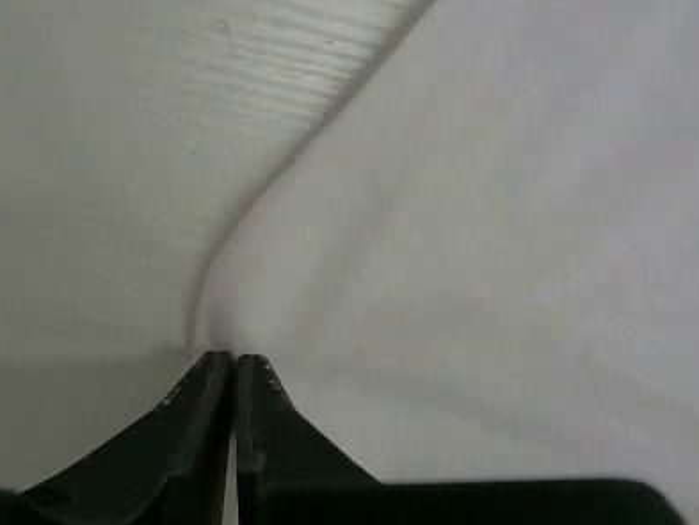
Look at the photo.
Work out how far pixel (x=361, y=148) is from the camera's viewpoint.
approx. 0.157 metres
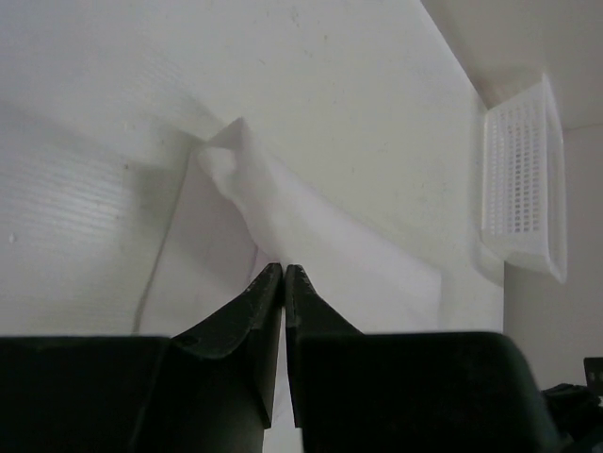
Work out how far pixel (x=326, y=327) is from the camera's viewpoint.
approx. 0.082 metres
